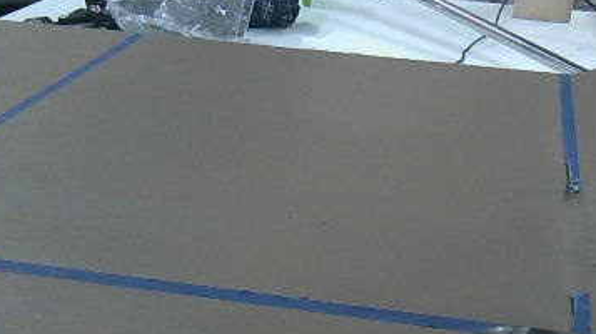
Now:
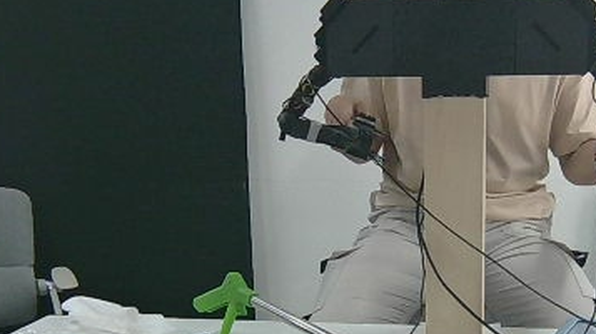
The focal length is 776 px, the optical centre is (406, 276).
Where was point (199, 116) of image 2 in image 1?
out of view
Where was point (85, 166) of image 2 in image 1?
out of view
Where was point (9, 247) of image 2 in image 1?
out of view
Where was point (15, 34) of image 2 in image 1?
out of view
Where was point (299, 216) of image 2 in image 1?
out of view
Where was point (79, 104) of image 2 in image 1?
out of view
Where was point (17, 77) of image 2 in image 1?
out of view
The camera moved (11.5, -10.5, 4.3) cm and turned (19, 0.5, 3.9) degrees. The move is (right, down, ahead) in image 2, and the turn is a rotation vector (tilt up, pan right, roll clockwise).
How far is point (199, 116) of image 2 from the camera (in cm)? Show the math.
Match in image 1: out of view, so can't triangulate
Estimated depth ≈ 244.6 cm
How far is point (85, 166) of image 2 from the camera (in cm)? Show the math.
Match in image 1: out of view, so can't triangulate
Estimated depth ≈ 247.3 cm
